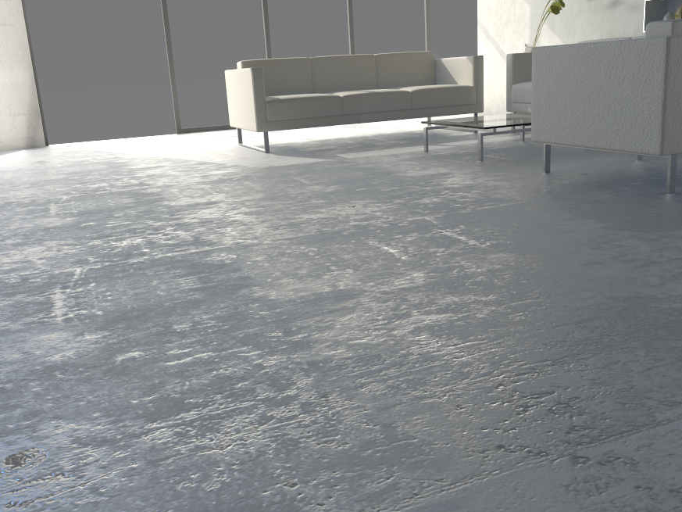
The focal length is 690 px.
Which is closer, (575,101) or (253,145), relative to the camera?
(575,101)

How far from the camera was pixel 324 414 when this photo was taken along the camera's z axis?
113 cm

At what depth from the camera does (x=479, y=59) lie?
5406 mm

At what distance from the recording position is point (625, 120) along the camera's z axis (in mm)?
2760

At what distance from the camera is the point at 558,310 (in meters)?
1.53

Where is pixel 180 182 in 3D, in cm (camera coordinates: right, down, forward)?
(-87, -40, 377)

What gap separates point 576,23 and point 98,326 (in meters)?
5.27

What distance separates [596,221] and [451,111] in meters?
3.25

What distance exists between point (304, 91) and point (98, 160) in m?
1.67

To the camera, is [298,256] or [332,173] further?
[332,173]

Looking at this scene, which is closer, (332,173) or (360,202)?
(360,202)

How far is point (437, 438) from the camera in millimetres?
1033

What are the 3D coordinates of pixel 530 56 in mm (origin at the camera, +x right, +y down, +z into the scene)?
(1457, -1536, 5317)

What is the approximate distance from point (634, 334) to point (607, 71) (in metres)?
1.78

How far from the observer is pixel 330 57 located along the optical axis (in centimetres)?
556

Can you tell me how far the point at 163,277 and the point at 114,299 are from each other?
0.20 meters

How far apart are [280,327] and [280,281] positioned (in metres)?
0.35

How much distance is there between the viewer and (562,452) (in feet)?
3.20

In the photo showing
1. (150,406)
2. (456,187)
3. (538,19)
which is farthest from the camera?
(538,19)

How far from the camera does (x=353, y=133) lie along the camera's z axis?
20.0ft

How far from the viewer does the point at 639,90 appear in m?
2.67

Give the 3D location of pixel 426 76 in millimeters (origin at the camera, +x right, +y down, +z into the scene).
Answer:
(728, -1531, 5914)

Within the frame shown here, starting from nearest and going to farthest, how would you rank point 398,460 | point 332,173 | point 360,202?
point 398,460 → point 360,202 → point 332,173
